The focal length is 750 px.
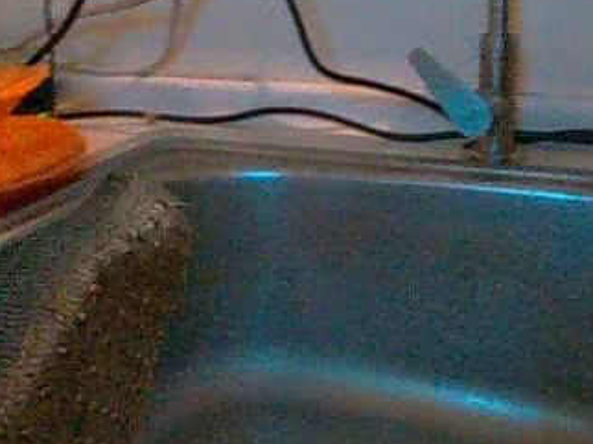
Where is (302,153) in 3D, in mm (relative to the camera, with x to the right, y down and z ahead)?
(6, -50, 537)

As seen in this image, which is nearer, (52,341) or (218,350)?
(52,341)

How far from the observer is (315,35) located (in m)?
0.556

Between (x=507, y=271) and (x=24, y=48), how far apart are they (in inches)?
17.94

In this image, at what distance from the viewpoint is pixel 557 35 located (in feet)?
1.634

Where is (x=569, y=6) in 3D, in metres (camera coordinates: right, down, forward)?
(0.190, -0.149, 0.485)

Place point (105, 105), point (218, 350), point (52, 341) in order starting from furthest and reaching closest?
point (105, 105) → point (218, 350) → point (52, 341)

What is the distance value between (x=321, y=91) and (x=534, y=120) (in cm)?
16.6

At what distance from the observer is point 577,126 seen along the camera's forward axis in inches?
20.25

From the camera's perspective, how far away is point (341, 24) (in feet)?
1.782

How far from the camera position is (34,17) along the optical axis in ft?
2.134

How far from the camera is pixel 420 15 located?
516mm

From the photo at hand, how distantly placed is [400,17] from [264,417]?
0.977 ft

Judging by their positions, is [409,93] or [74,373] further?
[409,93]

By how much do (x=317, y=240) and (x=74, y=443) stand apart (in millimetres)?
448

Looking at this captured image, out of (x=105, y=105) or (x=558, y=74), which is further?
(x=105, y=105)

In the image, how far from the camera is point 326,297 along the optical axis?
0.527 m

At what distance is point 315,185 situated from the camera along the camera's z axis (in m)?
0.507

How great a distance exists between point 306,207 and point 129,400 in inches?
16.99

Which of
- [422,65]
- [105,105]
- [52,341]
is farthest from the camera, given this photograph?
[105,105]

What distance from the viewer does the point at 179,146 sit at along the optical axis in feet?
1.859

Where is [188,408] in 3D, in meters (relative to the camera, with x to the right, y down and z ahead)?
(-0.072, 0.126, 0.531)

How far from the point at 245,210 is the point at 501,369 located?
0.670 ft
